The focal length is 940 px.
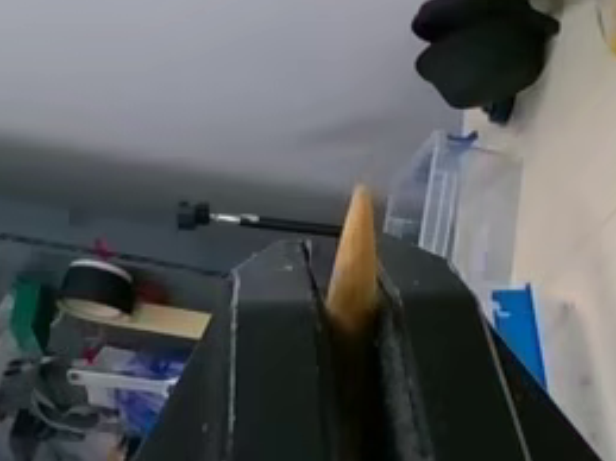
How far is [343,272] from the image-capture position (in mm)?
82

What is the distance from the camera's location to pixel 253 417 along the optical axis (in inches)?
2.58

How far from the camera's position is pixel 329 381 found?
0.07 metres

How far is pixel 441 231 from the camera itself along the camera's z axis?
0.68 meters

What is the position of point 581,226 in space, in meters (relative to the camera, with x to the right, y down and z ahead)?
(0.160, -0.003, 0.557)

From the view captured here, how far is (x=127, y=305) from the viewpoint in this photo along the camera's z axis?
128.2cm

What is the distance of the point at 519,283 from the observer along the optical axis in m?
0.66

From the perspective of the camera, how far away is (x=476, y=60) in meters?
0.66

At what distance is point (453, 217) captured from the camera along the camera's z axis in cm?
67.8

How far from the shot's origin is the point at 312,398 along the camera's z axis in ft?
0.22
